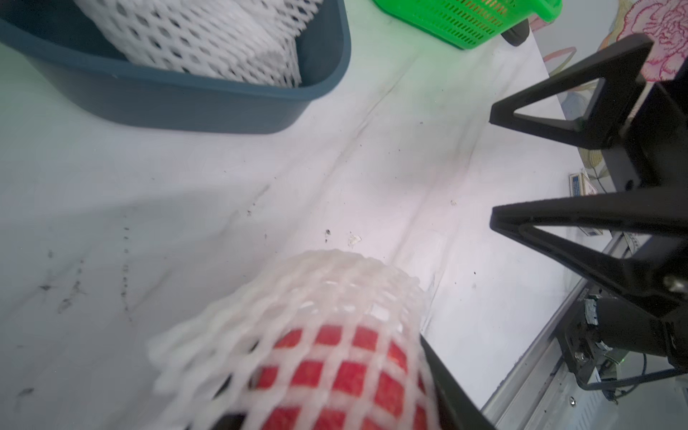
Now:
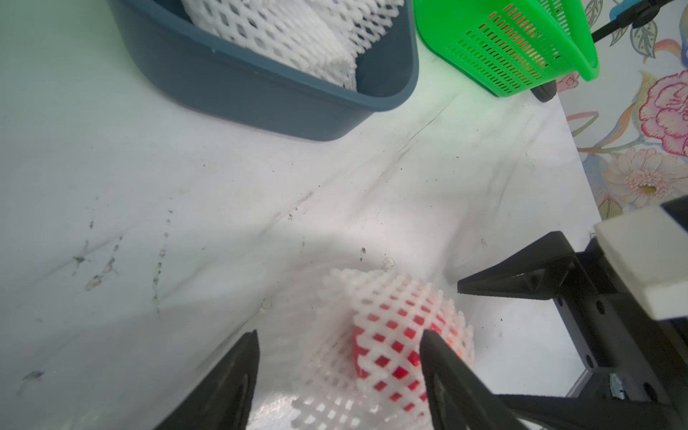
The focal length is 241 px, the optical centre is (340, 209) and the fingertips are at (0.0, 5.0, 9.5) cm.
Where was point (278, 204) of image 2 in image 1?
[235, 202]
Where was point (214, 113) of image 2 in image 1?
[152, 126]
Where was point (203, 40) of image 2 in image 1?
[103, 67]
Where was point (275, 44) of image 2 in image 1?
[190, 51]
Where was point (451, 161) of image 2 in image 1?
[414, 128]
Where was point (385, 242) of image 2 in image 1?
[350, 221]
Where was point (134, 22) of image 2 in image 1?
[41, 63]
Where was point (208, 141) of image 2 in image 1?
[152, 153]
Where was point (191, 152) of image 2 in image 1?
[136, 167]
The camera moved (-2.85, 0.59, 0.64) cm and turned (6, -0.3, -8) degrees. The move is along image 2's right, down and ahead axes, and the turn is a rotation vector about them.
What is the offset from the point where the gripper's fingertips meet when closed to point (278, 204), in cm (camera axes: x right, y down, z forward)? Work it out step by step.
Match in image 1: (235, 202)
Lens distortion: small
Corrected for the turn = (235, 202) rotated by (-6, 0.3, 8) degrees = (237, 213)
Disparity in x = 237 - 278 = -41 px
Pixels from centre = 237 - 340 = -103 px
Depth = (focal length * move right - pixels from centre * move ahead) / disparity = (241 * (-2.85) - (-103) * 0.64) / (-41) = (-686.85 - (-65.92)) / (-41) = -620.93 / (-41) = 15.1 cm
Right of the camera = (x - centre x) * depth / focal length = (278 - 340) * 15.1 / 241 = -3.9 cm
Down from the camera = (y - centre y) * depth / focal length = (204 - 209) * 15.1 / 241 = -0.3 cm
Offset = (right, down, depth) - fingertips = (-3.9, -0.3, 15.1) - (0.0, 5.0, 9.5) = (-3.9, -5.3, 5.6) cm
Between the fingers? no
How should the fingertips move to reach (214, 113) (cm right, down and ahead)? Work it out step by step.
Match in image 1: (152, 126)
Lens distortion: small
Corrected for the turn = (152, 126) rotated by (-6, 0.3, 8) degrees = (172, 130)
Disparity in x = 172 - 214 = -42 px
Pixels from centre = 172 - 340 = -168 px
Depth = (focal length * move right - pixels from centre * move ahead) / disparity = (241 * (-2.85) - (-168) * 0.64) / (-42) = (-686.85 - (-107.52)) / (-42) = -579.33 / (-42) = 13.8 cm
Right of the camera ≈ -7.2 cm
Down from the camera ≈ -5.2 cm
Offset = (right, down, depth) - fingertips = (-7.2, -5.2, 13.8) - (0.0, 5.0, 9.5) = (-7.2, -10.2, 4.3) cm
Between the fingers? no
